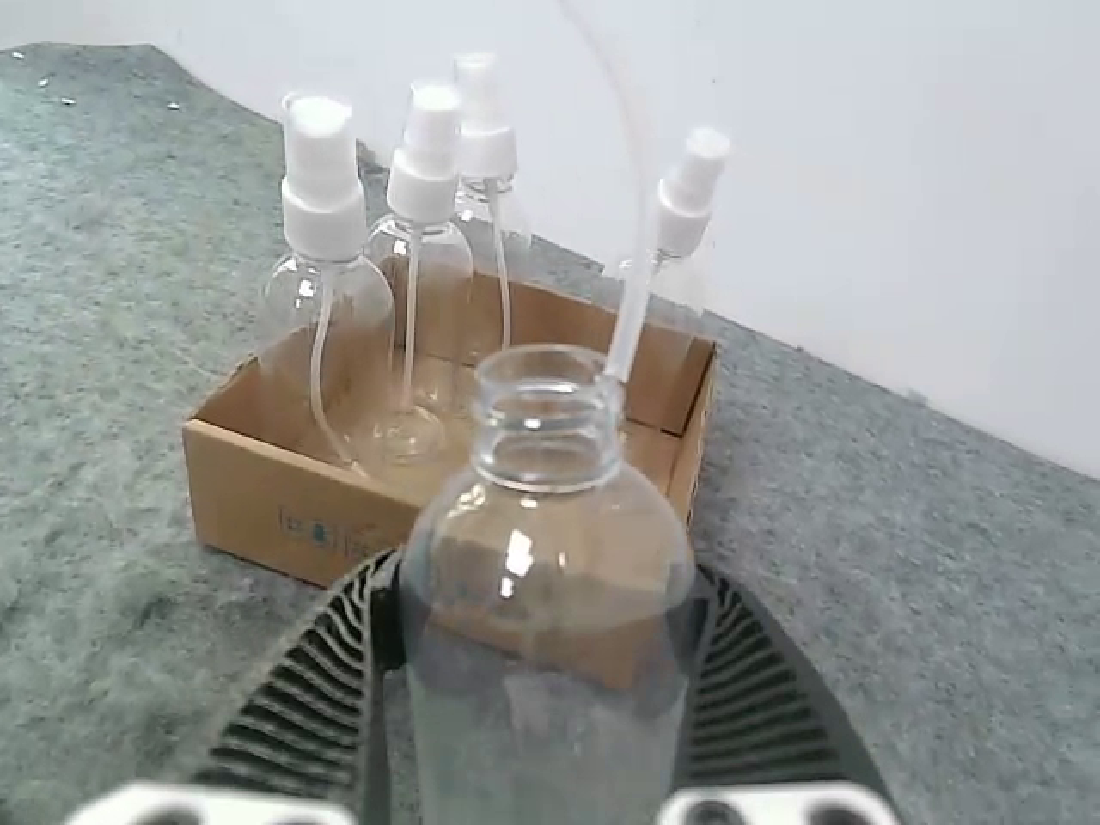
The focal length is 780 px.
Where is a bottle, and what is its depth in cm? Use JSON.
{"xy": [547, 571], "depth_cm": 11.2}
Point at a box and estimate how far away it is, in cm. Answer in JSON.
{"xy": [303, 516], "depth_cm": 23.4}
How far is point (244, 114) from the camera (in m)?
0.555
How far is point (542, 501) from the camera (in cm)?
11.6
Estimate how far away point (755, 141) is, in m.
0.411
